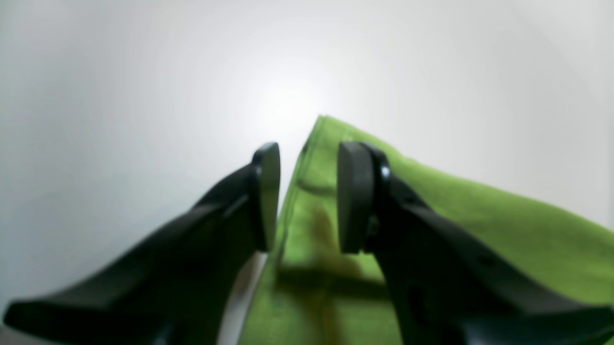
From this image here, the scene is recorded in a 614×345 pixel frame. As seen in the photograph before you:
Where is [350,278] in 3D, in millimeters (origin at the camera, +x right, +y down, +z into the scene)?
(23, 61, 154)

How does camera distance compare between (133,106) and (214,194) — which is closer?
(214,194)

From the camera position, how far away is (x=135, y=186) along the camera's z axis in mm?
153

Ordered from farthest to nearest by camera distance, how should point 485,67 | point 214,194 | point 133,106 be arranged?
1. point 485,67
2. point 133,106
3. point 214,194

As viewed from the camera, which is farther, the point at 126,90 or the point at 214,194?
the point at 126,90

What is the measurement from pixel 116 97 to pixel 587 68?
41.4 centimetres

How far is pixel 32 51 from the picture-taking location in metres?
0.16

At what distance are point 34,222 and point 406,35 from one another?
11.21 inches

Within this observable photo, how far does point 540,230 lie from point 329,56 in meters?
0.20

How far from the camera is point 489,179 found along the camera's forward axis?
199mm

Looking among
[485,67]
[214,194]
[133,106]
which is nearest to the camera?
[214,194]

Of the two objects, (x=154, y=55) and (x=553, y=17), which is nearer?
(x=154, y=55)

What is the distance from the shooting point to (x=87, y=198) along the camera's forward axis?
5.79 inches

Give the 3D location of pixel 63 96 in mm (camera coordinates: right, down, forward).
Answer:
(-154, -49, 158)

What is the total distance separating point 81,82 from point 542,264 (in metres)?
0.33

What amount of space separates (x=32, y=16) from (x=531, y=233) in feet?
1.22

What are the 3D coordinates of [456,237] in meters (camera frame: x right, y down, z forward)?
(0.036, 0.015, 0.064)

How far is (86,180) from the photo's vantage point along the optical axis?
14.9cm

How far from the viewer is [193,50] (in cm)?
18.2

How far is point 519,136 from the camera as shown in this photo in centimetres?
21.6

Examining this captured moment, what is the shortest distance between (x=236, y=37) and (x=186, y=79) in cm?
4.9

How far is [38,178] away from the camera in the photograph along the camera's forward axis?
0.14 m

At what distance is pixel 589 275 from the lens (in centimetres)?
18.7
